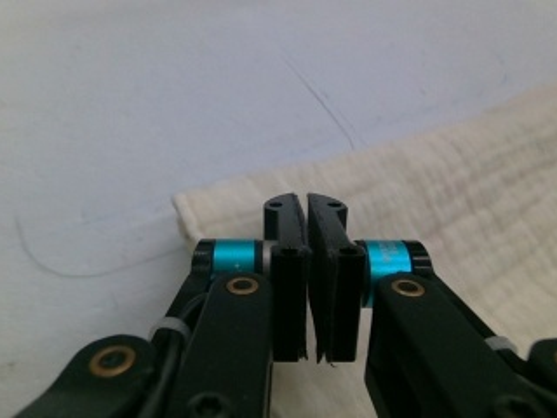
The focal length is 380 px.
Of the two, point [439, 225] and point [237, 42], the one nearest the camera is point [439, 225].
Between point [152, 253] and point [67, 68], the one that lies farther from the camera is point [67, 68].
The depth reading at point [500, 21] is 0.272 metres.
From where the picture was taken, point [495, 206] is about 0.168 metres away.
